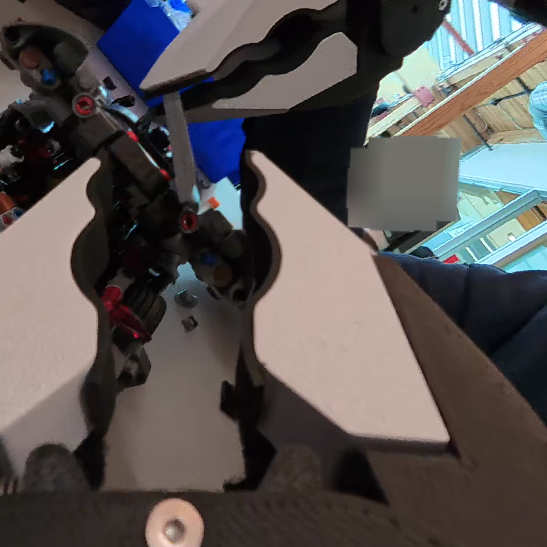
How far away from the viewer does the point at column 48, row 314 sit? 7.5 centimeters
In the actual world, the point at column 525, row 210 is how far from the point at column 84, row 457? 572.8 centimeters
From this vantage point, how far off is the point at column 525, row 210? 527.5 centimeters
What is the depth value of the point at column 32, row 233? 9.0 centimeters
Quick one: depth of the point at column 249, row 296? 17.3 centimeters
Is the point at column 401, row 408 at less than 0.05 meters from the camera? no
